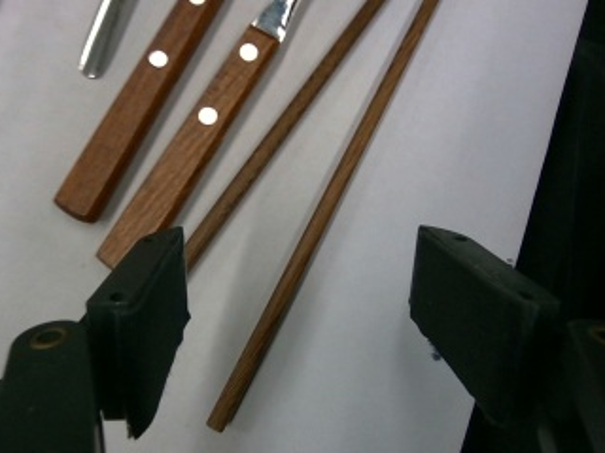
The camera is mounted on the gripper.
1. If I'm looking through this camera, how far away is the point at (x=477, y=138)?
0.155 m
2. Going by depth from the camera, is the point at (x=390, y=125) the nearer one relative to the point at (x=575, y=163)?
Yes
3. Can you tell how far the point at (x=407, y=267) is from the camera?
0.148 m
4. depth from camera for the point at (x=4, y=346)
0.134 m
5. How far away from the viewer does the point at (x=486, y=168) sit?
0.154 m
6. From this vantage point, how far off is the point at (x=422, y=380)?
0.143 m
